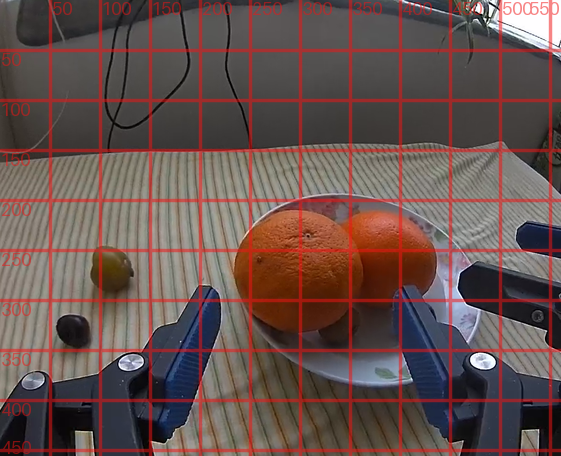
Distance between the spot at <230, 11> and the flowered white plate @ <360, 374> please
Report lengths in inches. Straight line: 18 inches.
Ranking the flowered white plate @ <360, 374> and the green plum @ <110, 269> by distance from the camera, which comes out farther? The green plum is further away.
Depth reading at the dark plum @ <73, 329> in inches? The camera is 8 inches from the dark plum @ <73, 329>.
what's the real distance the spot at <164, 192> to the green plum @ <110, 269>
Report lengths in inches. Looks like 5 inches.
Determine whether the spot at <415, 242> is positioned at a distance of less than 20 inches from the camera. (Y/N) Y.
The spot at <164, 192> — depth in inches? Close to 13 inches.
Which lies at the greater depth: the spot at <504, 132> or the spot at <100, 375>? The more distant is the spot at <504, 132>.
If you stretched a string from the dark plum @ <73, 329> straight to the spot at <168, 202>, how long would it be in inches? Close to 6 inches.
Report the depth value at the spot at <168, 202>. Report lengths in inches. The depth is 13 inches.
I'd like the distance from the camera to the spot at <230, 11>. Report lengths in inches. Roughly 17 inches.
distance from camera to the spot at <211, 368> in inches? Estimated at 8 inches.
